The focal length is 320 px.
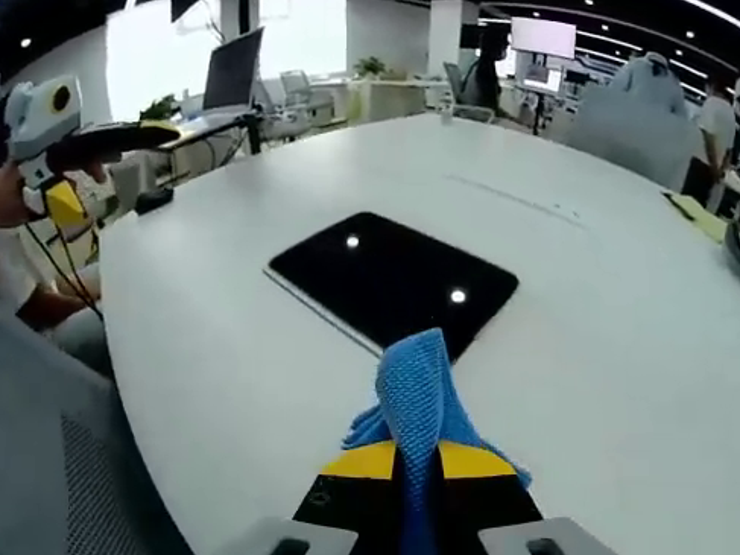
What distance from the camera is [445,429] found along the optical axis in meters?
0.11

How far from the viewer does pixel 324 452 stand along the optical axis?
0.18m

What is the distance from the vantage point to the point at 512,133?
0.92 m

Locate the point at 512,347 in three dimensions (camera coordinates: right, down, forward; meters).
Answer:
(0.118, 0.057, 0.242)

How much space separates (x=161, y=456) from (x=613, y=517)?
12.61 inches

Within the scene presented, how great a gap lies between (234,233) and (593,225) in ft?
1.77

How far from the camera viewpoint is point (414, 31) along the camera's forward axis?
16.253 ft

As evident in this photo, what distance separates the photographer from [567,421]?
18.2cm

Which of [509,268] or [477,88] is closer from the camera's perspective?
[509,268]

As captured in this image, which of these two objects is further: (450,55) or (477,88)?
(450,55)

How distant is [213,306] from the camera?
0.998ft

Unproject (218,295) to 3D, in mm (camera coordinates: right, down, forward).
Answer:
(-164, 17, 317)

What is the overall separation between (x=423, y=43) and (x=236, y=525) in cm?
715.5

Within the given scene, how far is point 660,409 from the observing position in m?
0.17

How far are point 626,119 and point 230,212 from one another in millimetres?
1176

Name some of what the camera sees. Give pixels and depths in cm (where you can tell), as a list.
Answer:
- cloth (417, 402): 11.3 cm
- laptop (231, 79): 74.2 cm
- grey mesh chair (34, 475)
- mirror (391, 279)

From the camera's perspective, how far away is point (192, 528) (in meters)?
0.14

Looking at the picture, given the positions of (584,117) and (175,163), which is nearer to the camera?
(584,117)
